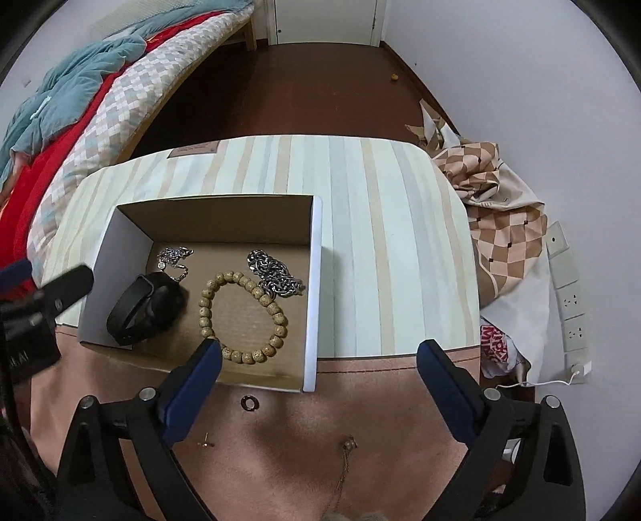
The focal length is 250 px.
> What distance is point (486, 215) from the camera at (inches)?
Maybe 21.1 inches.
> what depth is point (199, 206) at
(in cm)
Somewhere near 16.4 centimeters.
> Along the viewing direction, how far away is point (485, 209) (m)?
Estimated at 0.532 meters.
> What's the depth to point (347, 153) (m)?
Roughly 0.259 meters.
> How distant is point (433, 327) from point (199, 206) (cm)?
~21.2 centimeters
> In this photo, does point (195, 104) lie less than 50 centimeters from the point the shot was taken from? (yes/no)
no
